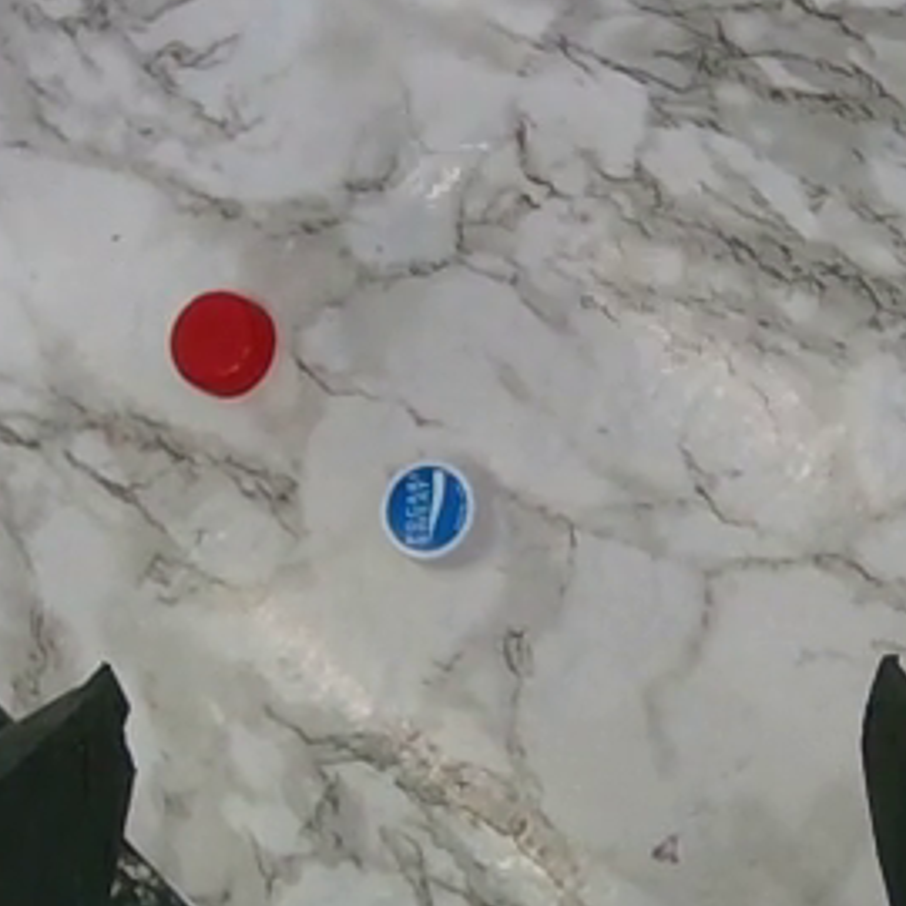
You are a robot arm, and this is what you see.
> Need depth of the plain red cap from the camera. (in metres) A rough figure will do. Just the number.
0.40
> Need depth of the blue label from the camera. (in metres) A rough figure will do. Just the number.
0.37
> Before I do anything, I need to know how wide the plain red cap is. (in metres) A rough figure will do. Just the number.
0.03
